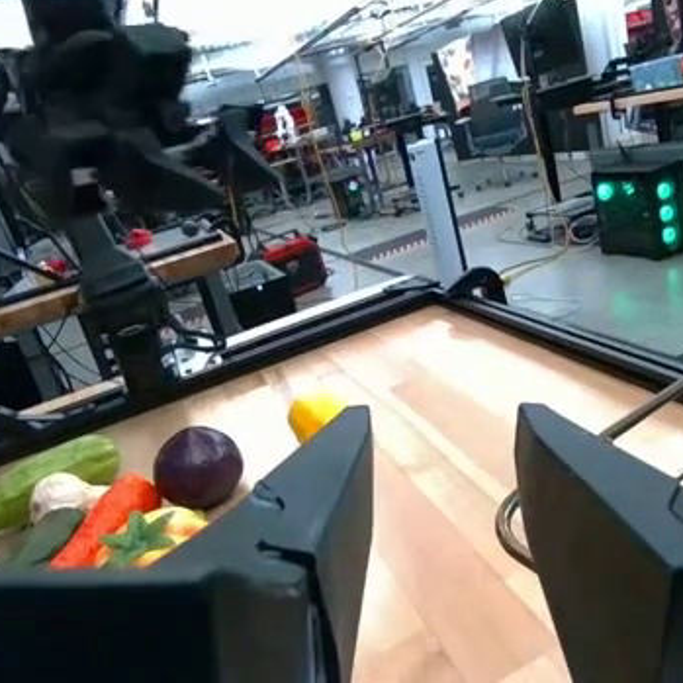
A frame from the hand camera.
<question>Would you say the end effector should go up or down, in its camera view, to point directly at the orange carrot? Reply in plain English.</question>
<answer>Go down to aim at the orange carrot.</answer>
<question>What side-to-side motion aligns the claw with the orange carrot? Reply in plain English.</question>
<answer>Probably 19.5 cm to the left.</answer>
<question>Sideways move to line up with the dark purple round fruit, please. Reply in plain English.</question>
<answer>14.5 cm to the left or so.</answer>
<question>Given the gripper's current pointing direction, how far ahead of the fingertips is the orange carrot? Reply in plain English.</question>
<answer>That'd be 30.6 cm.</answer>
<question>Do the fingers need to come up or go down in the wrist cam's view to aim at the dark purple round fruit? Reply in plain English.</question>
<answer>Down.</answer>
